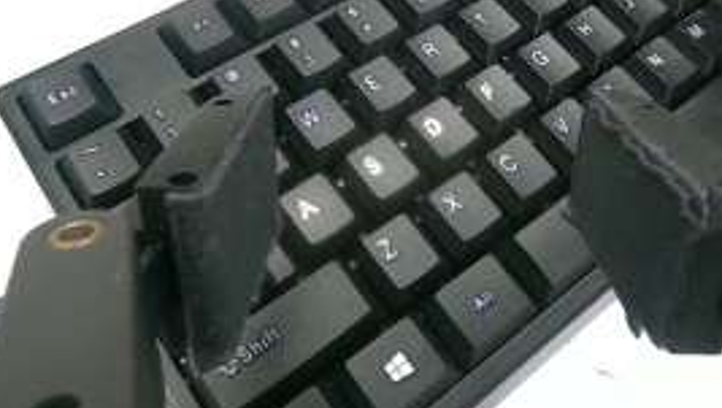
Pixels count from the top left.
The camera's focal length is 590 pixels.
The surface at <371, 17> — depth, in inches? 6.2 inches or so.
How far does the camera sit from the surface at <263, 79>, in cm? That's 14.7 centimetres.
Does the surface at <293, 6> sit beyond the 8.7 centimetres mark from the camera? Yes
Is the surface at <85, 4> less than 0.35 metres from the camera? Yes
